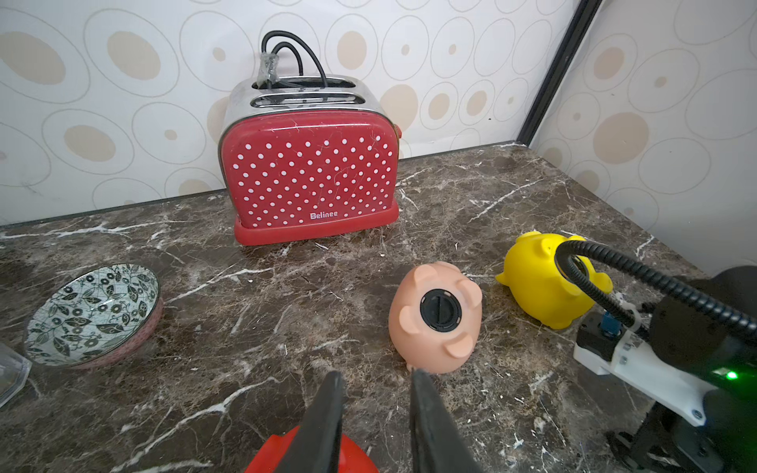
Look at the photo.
If the gripper moves 0.09 m in the direction it points, is it still short of the yellow piggy bank at (x=548, y=296), or not?
=> Yes
If the gripper moves 0.11 m in the direction it points, is it still short of the peach-pink piggy bank at (x=435, y=312), or not?
=> Yes
Estimate the left/right move needed to align the gripper with the peach-pink piggy bank at (x=435, y=312). (Unit: metres)
=> right 0.064
What's the left-right separation from the fingertips to the yellow piggy bank at (x=548, y=296)? (Unit: metres)
=> right 0.217
